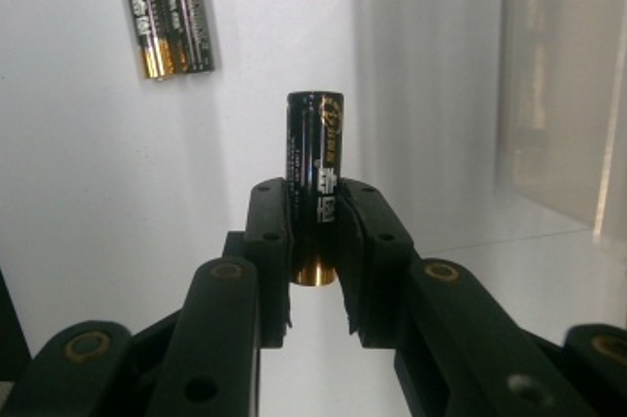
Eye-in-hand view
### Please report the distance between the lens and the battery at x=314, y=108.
I'd estimate 8.9 centimeters.

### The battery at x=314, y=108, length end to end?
It measures roughly 4.8 centimeters.

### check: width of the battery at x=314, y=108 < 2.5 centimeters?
yep

